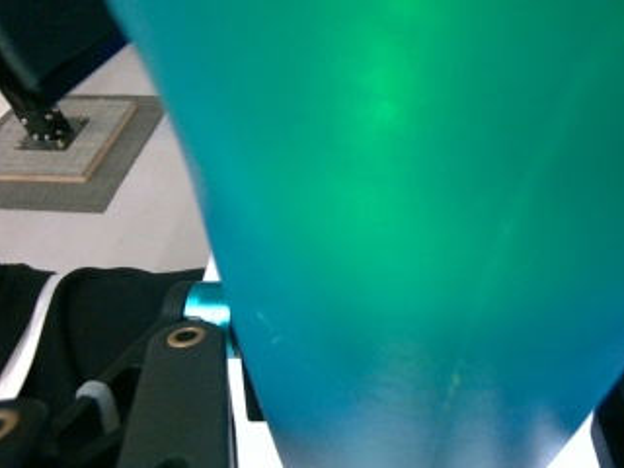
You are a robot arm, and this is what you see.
Who's farther from the camera here, point column 67, row 301 or point column 203, row 92? Reply in plain English.
Point column 67, row 301 is the more distant one.
Between point column 71, row 231 and point column 106, row 77, which is at greater depth? Reply in plain English.
Point column 106, row 77, it's more distant.
Point column 41, row 147 is how far from the camera? Reply in plain English.
Its depth is about 1.45m.
From where this photo was taken, how far away is point column 108, row 184? Reply in plain English.
1.33m, roughly.
